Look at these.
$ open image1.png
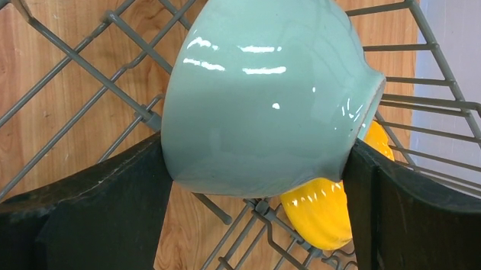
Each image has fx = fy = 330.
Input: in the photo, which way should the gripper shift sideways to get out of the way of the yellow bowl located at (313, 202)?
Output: left
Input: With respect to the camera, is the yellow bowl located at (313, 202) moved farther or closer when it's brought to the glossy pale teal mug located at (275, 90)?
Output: closer
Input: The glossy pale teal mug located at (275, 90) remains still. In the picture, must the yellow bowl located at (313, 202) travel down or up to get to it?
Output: up
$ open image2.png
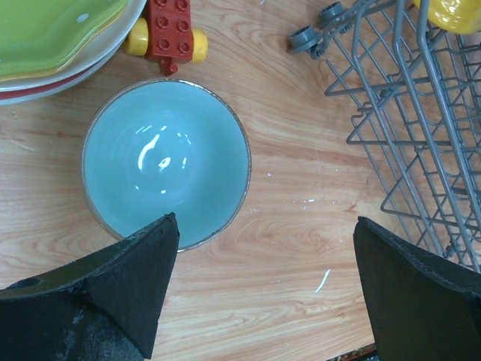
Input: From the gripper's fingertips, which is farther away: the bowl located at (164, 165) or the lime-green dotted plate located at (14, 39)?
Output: lime-green dotted plate
